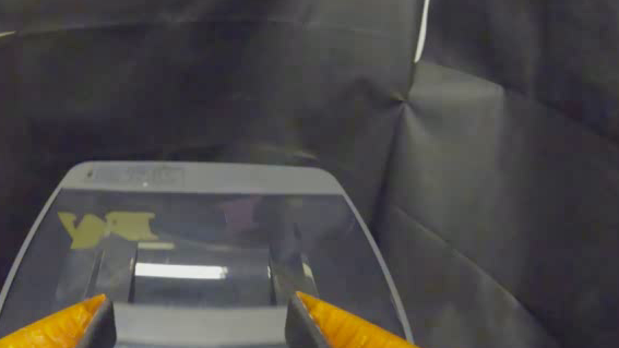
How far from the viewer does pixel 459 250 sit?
2.321 feet

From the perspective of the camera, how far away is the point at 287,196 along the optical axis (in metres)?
0.478

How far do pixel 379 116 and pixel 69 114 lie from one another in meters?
0.723

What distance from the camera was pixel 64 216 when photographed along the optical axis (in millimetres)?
361

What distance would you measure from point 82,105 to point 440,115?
0.792 m

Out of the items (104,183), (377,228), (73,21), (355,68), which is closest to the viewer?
(104,183)

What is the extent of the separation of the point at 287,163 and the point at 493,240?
56.5cm

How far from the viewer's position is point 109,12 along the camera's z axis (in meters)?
0.578

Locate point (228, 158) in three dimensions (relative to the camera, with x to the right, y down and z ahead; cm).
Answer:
(-20.9, -4.6, 91.5)

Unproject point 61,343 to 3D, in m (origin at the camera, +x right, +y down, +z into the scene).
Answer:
(-0.077, 0.067, 0.085)

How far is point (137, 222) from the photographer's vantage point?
40.3 cm

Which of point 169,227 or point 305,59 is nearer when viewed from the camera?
point 169,227

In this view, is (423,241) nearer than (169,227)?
No

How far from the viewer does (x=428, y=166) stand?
0.763 metres

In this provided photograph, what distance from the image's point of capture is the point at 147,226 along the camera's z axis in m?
0.406

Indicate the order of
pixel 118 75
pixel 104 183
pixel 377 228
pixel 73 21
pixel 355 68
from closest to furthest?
pixel 104 183
pixel 73 21
pixel 118 75
pixel 355 68
pixel 377 228

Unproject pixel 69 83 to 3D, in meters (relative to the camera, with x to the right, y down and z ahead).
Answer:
(-0.512, -0.238, 0.633)

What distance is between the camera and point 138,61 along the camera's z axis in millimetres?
673

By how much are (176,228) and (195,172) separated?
0.313 ft

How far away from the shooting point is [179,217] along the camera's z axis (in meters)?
0.426

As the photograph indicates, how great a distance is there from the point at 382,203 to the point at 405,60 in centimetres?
39.4

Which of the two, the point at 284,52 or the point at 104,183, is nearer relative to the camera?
the point at 104,183

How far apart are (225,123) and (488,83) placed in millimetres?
613
